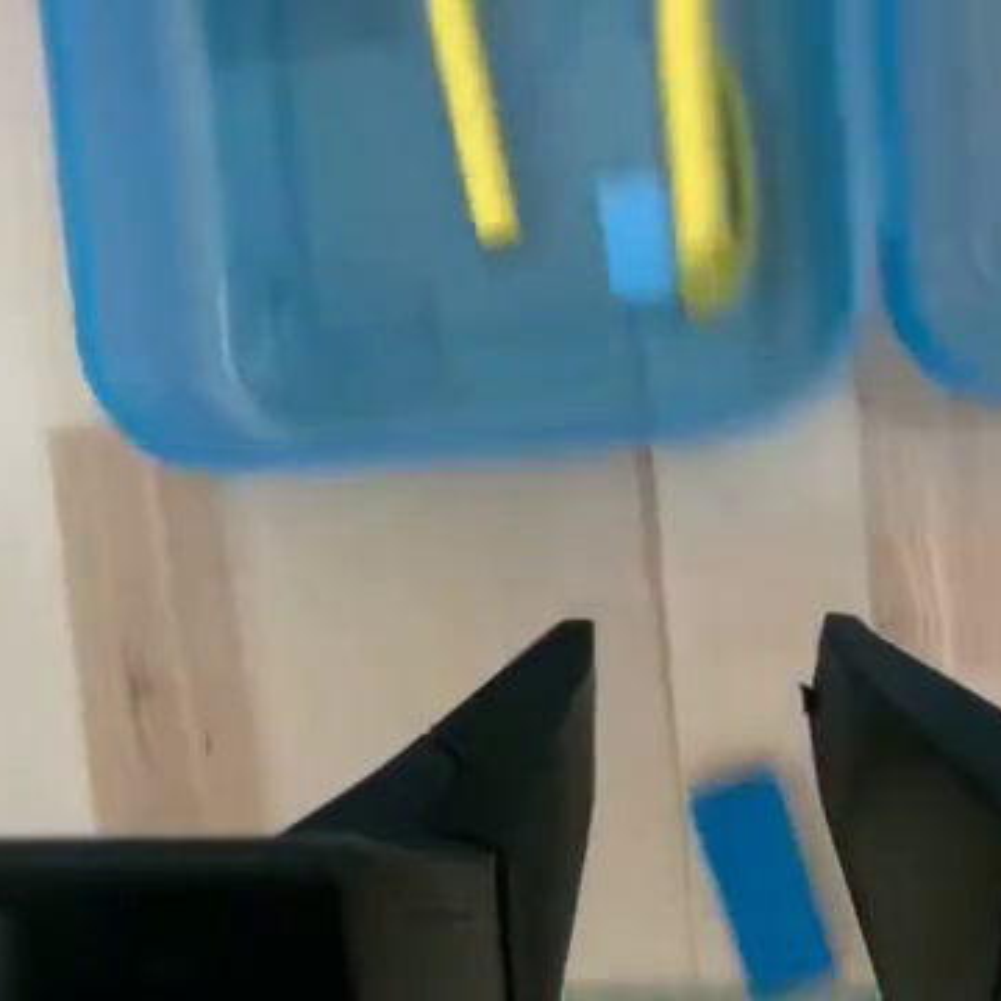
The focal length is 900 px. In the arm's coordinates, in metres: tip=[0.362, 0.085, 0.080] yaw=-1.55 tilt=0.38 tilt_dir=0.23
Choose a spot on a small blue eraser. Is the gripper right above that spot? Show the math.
Small blue eraser: pixel (629, 193)
Where the gripper would land: (702, 595)
Gap right in the image ≈ -0.015 m
Gap up in the image ≈ 0.085 m
Image right, in the arm's axes = (cos(yaw), sin(yaw)) = (cos(-1.55), sin(-1.55)) = (0.021, -1.000)
Image up, in the arm's axes = (-sin(yaw), cos(yaw)) = (1.000, 0.021)
Move = gap right × image right + gap up × image up = -0.015 × (0.021, -1.000) + 0.085 × (1.000, 0.021) = (0.085, 0.017) m
New position = tip + move = (0.362, 0.085) + (0.085, 0.017) = (0.447, 0.102) m
Length of the move = √(0.085² + 0.017²) = 0.087 m
Lined up (within 0.02 m)? 0.087 ≥ 0.02, so no
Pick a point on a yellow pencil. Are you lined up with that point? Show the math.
Yellow pencil: pixel (462, 68)
Where the gripper would land: (702, 595)
Gap right in the image ≈ -0.051 m
Gap up in the image ≈ 0.111 m
Image right, in the arm's axes = (cos(yaw), sin(yaw)) = (cos(-1.55), sin(-1.55)) = (0.021, -1.000)
Image up, in the arm's axes = (-sin(yaw), cos(yaw)) = (1.000, 0.021)
Move = gap right × image right + gap up × image up = -0.051 × (0.021, -1.000) + 0.111 × (1.000, 0.021) = (0.110, 0.053) m
New position = tip + move = (0.362, 0.085) + (0.110, 0.053) = (0.472, 0.138) m
Length of the move = √(0.110² + 0.053²) = 0.122 m
Lined up (within 0.02 m)? 0.122 ≥ 0.02, so no
